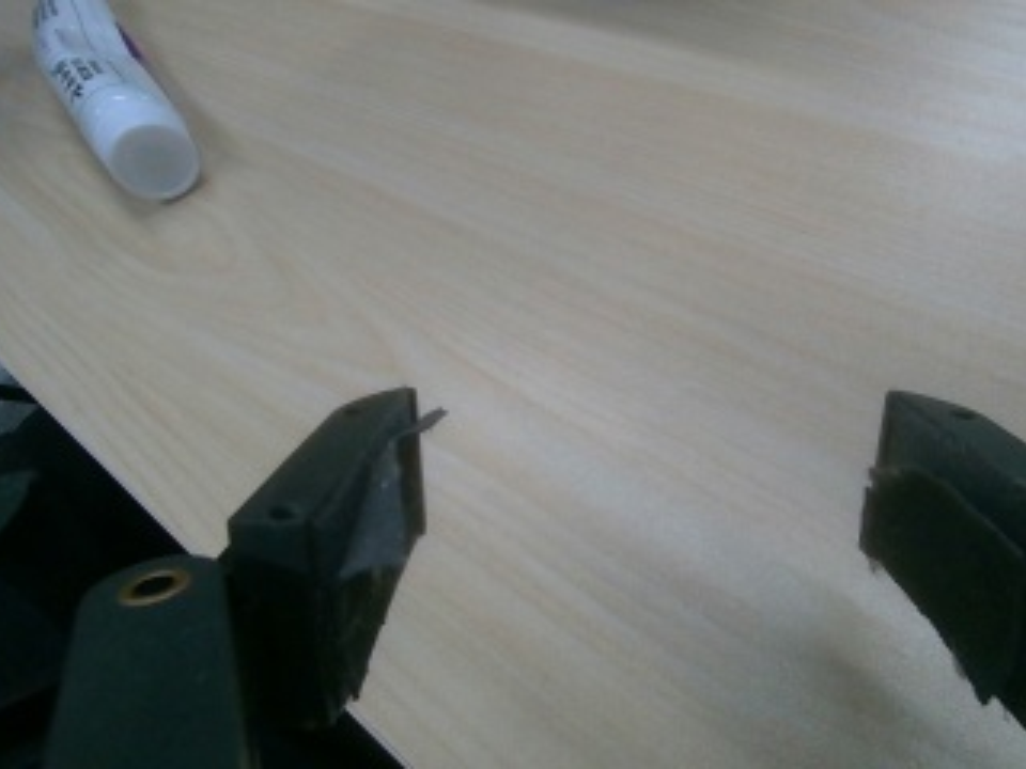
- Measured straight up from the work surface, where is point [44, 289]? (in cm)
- 0.0 centimetres
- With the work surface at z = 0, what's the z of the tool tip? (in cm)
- 3.8 centimetres
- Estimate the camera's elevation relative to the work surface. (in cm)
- 13.5 centimetres
